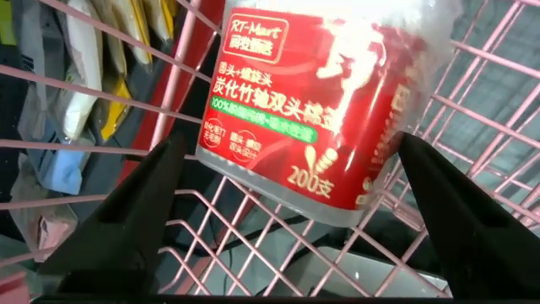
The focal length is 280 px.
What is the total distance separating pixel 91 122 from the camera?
44.2 cm

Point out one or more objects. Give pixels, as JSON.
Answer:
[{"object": "red-labelled tub", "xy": [304, 93]}]

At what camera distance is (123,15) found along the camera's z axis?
0.342m

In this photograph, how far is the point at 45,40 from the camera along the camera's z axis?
1.163 ft

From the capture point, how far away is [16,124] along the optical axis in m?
0.565

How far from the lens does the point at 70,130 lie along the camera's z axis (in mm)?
423
